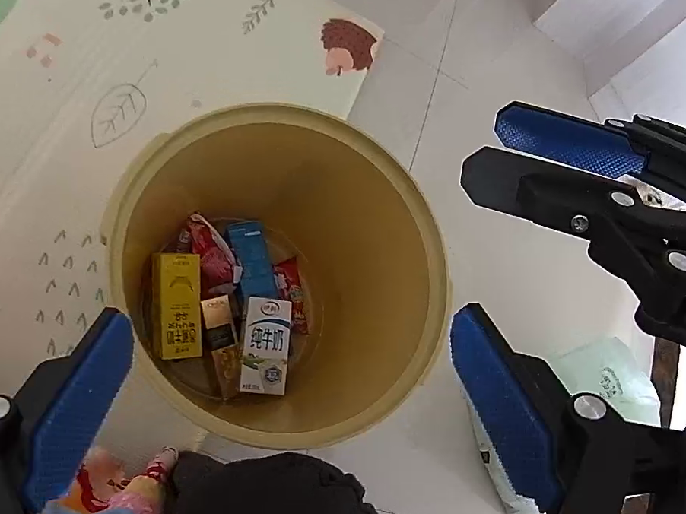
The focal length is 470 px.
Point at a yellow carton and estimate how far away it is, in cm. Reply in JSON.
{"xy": [178, 307], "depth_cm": 50.7}
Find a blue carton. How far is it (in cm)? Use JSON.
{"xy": [250, 249], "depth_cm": 56.8}
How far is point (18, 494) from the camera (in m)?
0.051
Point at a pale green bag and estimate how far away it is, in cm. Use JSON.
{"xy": [595, 382], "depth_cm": 49.2}
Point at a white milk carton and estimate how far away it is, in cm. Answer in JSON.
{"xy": [265, 345], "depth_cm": 51.5}
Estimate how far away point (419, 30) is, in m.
0.927
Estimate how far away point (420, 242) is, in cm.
41.0
